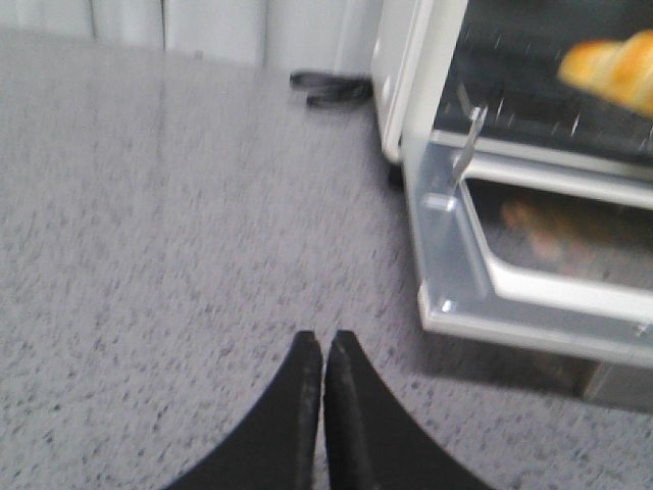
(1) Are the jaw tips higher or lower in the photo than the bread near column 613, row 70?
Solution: Lower
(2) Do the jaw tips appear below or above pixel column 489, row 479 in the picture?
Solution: Above
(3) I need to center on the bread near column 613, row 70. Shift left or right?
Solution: Right
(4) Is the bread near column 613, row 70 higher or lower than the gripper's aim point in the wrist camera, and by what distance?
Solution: Up: 5.2 centimetres
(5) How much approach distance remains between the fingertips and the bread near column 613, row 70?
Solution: 20.6 centimetres
